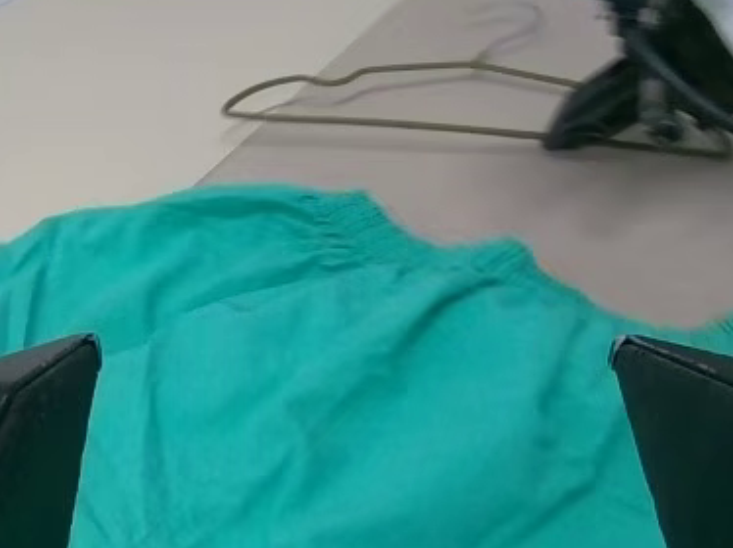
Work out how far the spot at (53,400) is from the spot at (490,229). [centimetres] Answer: 32 centimetres
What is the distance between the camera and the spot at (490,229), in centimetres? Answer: 38 centimetres
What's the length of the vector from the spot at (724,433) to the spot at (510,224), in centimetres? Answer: 31 centimetres
